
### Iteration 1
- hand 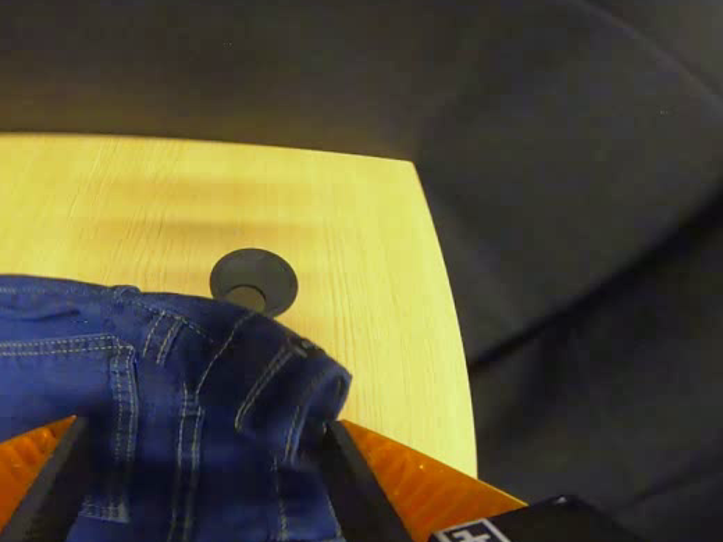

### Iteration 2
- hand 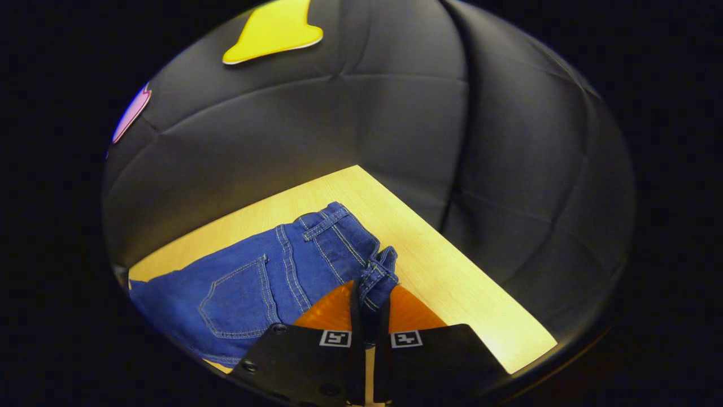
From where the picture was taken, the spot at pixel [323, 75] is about 16.8 cm away.
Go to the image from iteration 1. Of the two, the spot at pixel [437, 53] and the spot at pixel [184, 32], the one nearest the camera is the spot at pixel [184, 32].
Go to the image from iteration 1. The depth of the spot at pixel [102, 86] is 24.6 cm.
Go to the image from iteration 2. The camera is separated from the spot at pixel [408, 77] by 21.2 cm.
